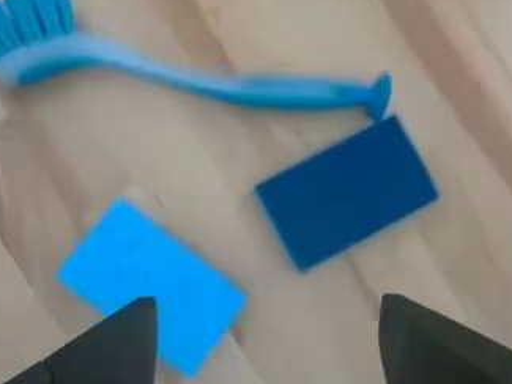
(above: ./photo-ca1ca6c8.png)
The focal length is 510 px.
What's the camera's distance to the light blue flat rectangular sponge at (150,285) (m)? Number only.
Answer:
0.314
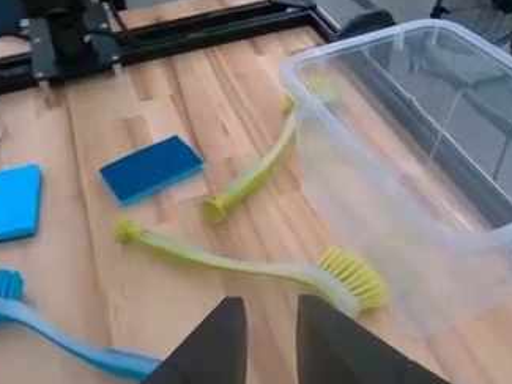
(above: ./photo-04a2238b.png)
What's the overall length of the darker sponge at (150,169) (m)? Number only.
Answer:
0.106
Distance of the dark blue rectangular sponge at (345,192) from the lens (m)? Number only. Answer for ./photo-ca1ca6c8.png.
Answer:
0.325
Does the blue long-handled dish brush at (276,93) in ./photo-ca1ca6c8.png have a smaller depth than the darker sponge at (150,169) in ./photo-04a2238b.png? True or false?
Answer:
True
